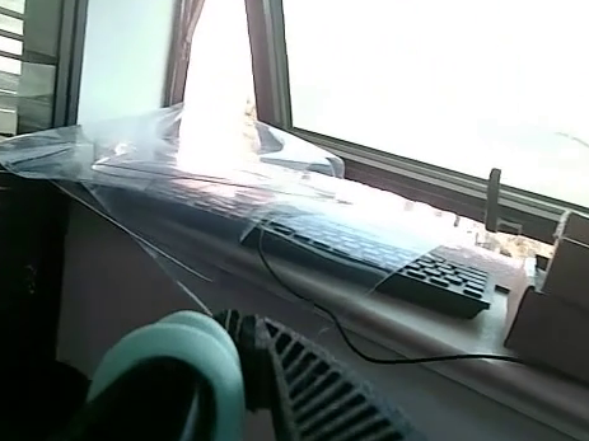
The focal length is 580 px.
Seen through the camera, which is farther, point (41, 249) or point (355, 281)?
point (41, 249)

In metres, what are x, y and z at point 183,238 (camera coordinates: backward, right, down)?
(-0.490, -0.095, 0.015)

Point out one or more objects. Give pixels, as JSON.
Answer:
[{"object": "pull strap", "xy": [225, 406]}]

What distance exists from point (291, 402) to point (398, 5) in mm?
617

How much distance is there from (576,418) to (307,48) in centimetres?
51.1

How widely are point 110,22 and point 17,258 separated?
26.1 centimetres

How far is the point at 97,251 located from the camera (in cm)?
56.9

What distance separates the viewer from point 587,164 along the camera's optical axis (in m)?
0.612

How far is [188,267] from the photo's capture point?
49.7cm

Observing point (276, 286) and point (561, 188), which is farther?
point (561, 188)

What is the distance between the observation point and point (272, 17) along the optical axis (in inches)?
27.17

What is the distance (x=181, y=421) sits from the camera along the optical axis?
0.320 ft

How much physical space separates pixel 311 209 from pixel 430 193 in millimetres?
188

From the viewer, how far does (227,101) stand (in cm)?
71.1

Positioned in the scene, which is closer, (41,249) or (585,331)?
(585,331)

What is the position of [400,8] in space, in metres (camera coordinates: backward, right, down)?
(-0.647, 0.116, -0.234)

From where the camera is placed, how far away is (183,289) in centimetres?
51.1

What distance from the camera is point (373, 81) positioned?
0.685m
